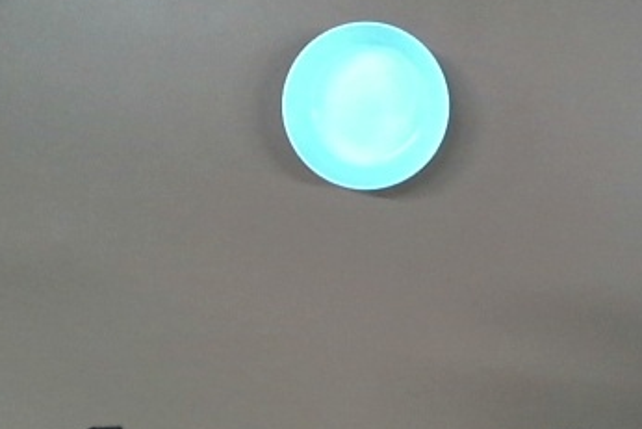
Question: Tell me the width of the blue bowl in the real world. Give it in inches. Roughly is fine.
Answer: 5 inches

